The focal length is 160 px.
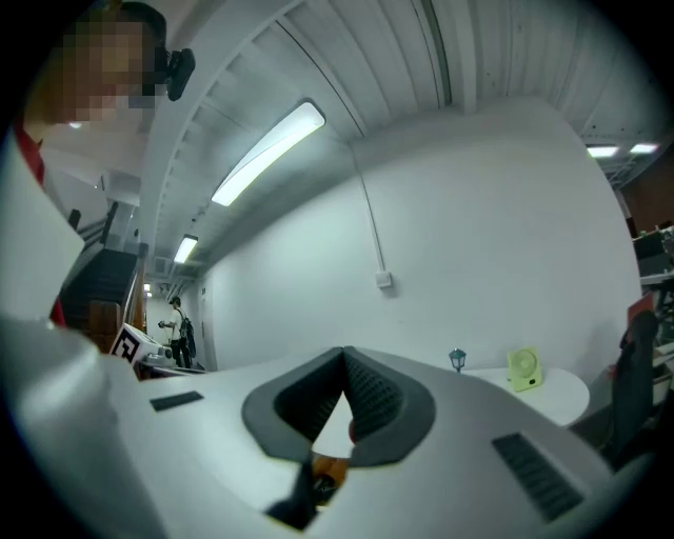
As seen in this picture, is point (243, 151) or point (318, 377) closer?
point (318, 377)

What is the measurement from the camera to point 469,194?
780mm

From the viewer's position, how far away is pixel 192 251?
281.8 centimetres

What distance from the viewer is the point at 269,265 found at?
64.29 inches

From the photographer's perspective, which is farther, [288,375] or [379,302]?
[379,302]

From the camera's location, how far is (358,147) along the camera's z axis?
126.3cm

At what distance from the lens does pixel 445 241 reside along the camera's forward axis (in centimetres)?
83.2

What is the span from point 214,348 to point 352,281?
3090 mm

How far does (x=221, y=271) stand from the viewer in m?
2.399

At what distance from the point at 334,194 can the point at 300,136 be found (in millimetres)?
552

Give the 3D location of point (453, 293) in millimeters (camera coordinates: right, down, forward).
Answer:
(636, 149, 777)

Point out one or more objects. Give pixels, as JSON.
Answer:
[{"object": "drawer", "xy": [328, 477]}]

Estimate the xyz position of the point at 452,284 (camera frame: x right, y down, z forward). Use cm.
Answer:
(63.4, 10.2, 78.6)

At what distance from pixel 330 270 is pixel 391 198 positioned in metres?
0.692

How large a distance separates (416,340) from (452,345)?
21.0 cm

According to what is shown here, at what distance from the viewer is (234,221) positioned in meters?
2.259

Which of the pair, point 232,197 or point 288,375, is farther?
point 232,197

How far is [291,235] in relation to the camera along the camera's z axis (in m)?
1.515
